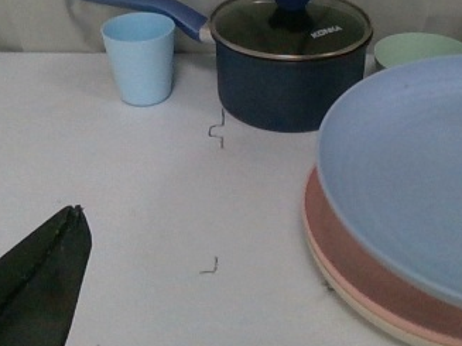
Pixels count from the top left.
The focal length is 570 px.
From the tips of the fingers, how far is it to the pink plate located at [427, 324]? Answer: 294 mm
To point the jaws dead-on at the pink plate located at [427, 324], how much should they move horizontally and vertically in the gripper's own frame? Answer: right 99 mm, down 230 mm
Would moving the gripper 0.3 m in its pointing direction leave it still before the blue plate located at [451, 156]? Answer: no
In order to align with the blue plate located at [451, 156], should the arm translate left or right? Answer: right
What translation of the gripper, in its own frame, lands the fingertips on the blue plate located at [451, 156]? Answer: right 133 mm, down 173 mm, forward 252 mm
